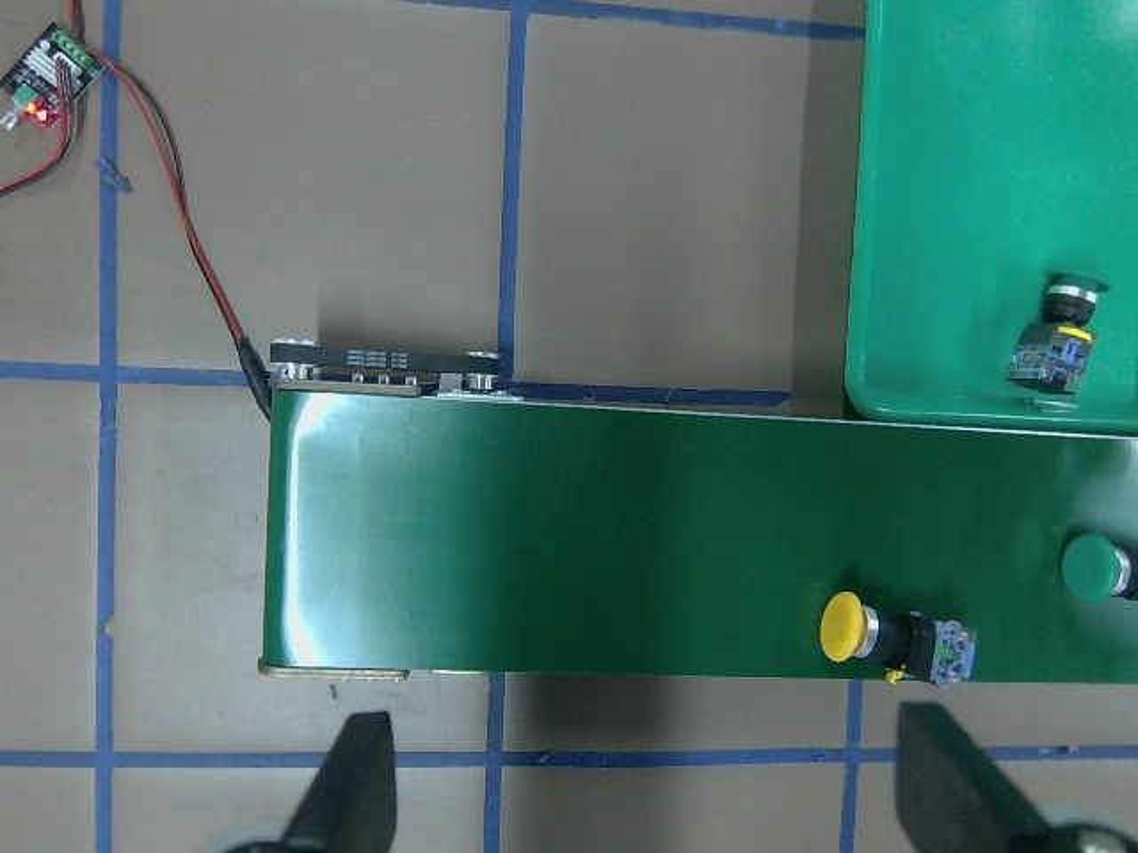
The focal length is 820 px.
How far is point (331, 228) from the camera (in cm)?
50.8
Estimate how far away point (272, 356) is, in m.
0.440
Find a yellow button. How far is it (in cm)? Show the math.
Location: (843, 621)
Edges: (843, 592), (843, 660)
Apparent span = 660 - 592 = 68 px
Actual span ~ 3.7 cm
Distance from the camera = focal length * actual span / apparent span = 820 * 3.7 / 68 = 44.6 cm
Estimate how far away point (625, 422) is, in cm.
45.2
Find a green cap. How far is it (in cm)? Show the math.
Location: (1092, 567)
Edges: (1091, 534), (1091, 599)
Apparent span = 599 - 534 = 65 px
Actual span ~ 3.8 cm
Distance from the camera = focal length * actual span / apparent span = 820 * 3.8 / 65 = 47.9 cm
